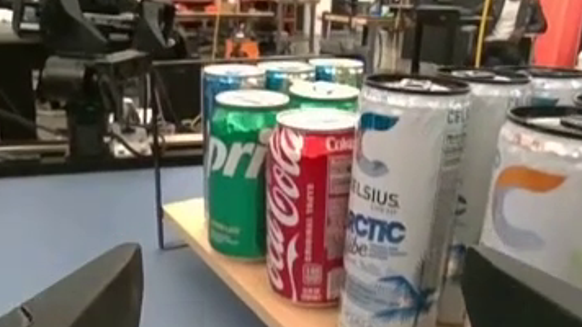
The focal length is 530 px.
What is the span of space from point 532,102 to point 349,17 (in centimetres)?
484.5

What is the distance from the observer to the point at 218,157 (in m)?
0.399

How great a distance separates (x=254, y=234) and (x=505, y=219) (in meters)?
0.222

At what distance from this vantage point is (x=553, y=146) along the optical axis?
20.2cm

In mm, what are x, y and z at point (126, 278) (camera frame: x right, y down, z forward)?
(-28, 20, 89)

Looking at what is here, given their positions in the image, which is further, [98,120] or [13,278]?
[98,120]

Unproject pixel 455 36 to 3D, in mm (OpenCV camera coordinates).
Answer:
(1306, -1010, 4362)

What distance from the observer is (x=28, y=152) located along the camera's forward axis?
775 mm

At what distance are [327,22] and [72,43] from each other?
4736 mm

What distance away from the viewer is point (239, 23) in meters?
5.070

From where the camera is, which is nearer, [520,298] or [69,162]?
[520,298]

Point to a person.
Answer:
[523,4]

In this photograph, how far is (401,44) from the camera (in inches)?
189.20

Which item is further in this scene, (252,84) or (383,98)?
(252,84)

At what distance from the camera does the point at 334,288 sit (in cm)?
35.3

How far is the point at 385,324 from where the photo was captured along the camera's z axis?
29.9cm

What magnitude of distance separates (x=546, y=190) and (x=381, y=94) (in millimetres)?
96

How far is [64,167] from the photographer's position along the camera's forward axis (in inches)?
29.71
